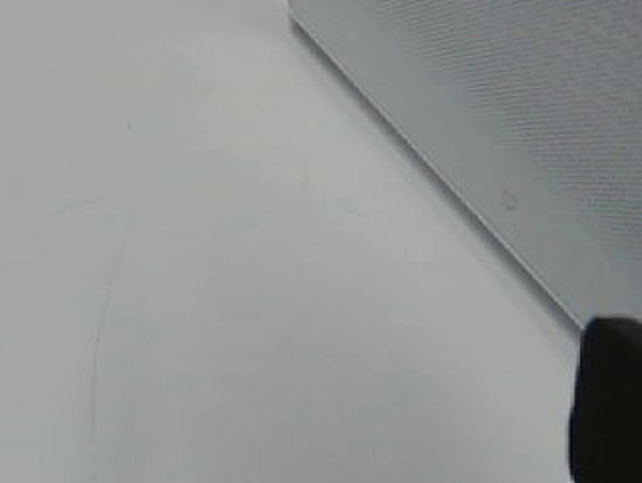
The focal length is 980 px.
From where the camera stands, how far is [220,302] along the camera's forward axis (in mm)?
429

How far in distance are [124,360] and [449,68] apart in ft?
0.610

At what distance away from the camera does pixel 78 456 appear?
0.380m

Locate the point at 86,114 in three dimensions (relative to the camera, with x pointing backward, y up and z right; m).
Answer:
(-0.491, 0.065, -0.119)

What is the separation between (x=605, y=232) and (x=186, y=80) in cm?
23.0

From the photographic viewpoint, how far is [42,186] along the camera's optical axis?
46.0 centimetres

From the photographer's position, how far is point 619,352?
0.116m

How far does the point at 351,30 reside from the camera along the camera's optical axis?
489 millimetres

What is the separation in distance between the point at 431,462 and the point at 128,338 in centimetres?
13.2

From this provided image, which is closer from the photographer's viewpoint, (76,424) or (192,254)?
(76,424)

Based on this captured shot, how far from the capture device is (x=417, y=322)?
43.2cm

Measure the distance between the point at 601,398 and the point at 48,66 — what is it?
44.2 cm

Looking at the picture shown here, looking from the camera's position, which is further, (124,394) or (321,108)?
(321,108)

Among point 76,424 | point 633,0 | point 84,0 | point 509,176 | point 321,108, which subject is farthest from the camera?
point 84,0

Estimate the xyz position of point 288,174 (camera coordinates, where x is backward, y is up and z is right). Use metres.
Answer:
(-0.478, 0.032, -0.016)

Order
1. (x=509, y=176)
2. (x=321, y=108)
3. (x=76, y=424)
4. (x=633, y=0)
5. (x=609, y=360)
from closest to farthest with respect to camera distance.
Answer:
(x=609, y=360), (x=633, y=0), (x=76, y=424), (x=509, y=176), (x=321, y=108)

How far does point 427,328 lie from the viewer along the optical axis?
0.431 meters

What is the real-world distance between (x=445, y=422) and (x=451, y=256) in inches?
3.24

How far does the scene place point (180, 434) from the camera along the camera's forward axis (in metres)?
0.390

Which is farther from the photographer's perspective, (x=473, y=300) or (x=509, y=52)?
(x=473, y=300)

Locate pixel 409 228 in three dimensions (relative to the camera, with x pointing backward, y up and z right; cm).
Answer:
(-46.4, 0.6, 4.0)

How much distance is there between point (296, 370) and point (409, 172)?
0.125 metres

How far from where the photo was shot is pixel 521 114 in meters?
0.401
